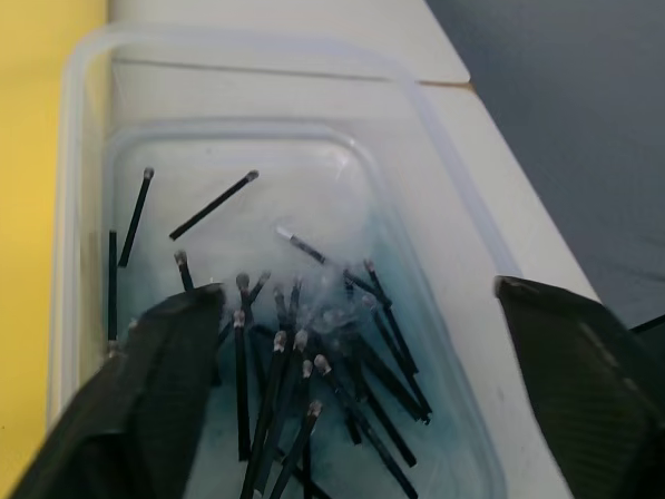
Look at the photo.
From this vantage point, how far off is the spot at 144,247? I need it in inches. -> That's 6.7 in.
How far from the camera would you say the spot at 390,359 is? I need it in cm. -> I'd estimate 18.0 cm.
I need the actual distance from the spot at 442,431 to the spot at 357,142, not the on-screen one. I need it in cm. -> Best guess: 15.2 cm.
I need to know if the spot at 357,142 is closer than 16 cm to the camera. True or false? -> False.
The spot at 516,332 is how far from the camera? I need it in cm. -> That's 9.5 cm.
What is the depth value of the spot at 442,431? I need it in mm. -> I'd say 171 mm.
